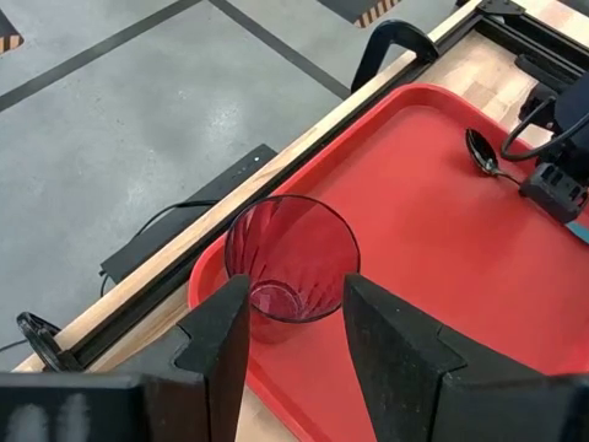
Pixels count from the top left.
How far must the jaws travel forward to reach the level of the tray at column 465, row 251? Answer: Projected onto the approach axis, the distance from the fingertips to the tray at column 465, row 251 comes to 0.325 m.
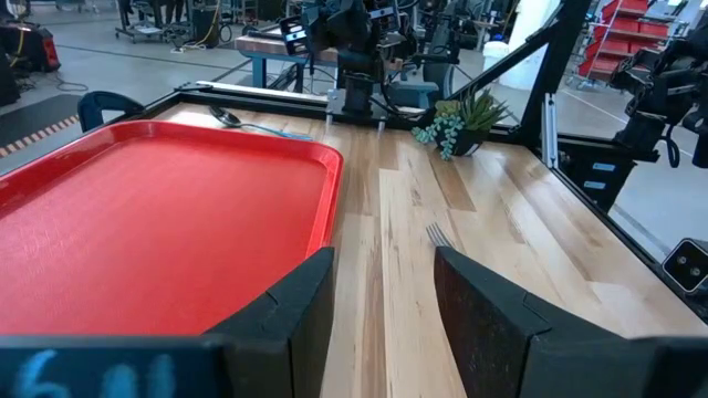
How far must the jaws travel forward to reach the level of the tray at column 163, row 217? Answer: Projected onto the approach axis, the distance from the fingertips to the tray at column 163, row 217 comes to 0.267 m.
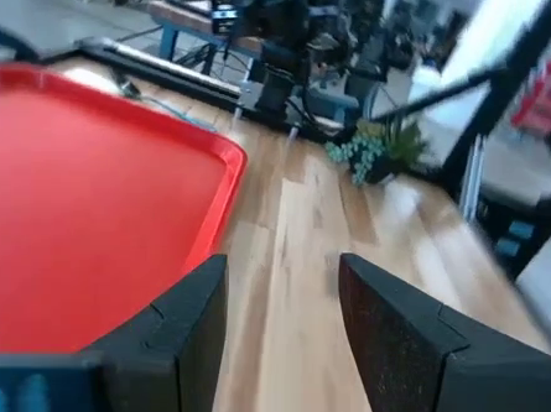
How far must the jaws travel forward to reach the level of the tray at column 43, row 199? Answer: Projected onto the approach axis, the distance from the fingertips to the tray at column 43, row 199 comes to 0.248 m.
